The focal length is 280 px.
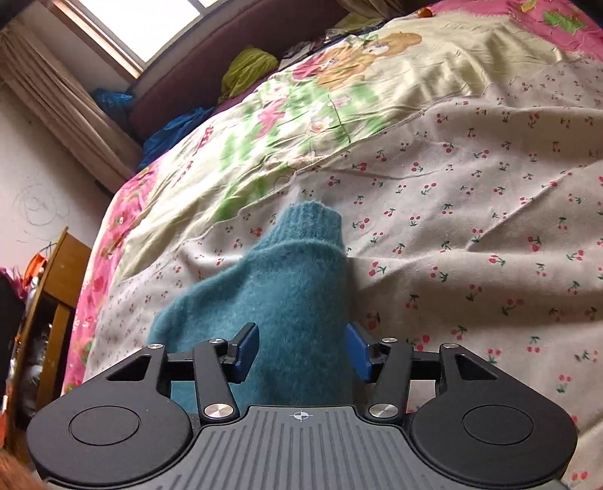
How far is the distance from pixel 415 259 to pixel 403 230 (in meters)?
0.044

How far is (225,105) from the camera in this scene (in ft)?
4.455

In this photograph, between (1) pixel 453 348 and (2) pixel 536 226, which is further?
(2) pixel 536 226

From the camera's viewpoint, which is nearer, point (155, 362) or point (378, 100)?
point (155, 362)

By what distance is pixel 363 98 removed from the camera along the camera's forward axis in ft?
1.247

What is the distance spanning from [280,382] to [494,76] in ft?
1.416

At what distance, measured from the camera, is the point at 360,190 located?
0.987 feet

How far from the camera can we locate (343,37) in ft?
3.429

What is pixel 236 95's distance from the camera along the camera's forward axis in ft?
4.431

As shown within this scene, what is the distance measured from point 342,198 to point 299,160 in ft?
0.307

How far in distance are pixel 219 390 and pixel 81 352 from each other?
2.346 feet

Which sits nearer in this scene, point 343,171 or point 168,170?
point 343,171

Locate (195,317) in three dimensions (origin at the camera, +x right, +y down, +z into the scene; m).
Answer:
(-0.098, 0.051, 0.242)

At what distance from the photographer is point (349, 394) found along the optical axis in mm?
164

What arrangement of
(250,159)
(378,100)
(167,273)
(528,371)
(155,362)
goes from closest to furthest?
(155,362)
(528,371)
(378,100)
(167,273)
(250,159)

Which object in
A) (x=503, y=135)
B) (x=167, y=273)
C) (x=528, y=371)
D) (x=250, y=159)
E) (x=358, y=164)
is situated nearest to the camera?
(x=528, y=371)

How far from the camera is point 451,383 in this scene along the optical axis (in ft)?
0.206

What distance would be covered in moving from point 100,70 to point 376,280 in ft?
7.685

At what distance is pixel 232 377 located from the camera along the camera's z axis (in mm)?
91

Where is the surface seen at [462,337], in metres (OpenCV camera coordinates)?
(0.116, 0.055, 0.175)

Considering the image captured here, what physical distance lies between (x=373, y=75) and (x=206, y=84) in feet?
4.932

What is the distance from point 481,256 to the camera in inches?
7.17

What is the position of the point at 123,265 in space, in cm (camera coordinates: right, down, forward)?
(-39.3, 0.9, 52.9)
